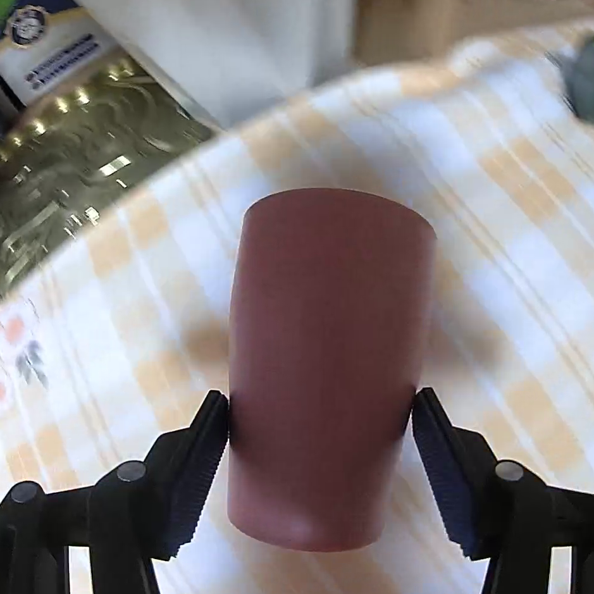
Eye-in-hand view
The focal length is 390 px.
### What's the actual width across the dusty-red opaque cup @ <333, 284> (cm)? Reply in plain English.
Measured across, the dusty-red opaque cup @ <333, 284> comes to 5.5 centimeters.

### How far does the camera sit from the dusty-red opaque cup @ <333, 284> (cm)? Reply in plain English.
From where the picture was taken, the dusty-red opaque cup @ <333, 284> is about 9.6 centimeters away.

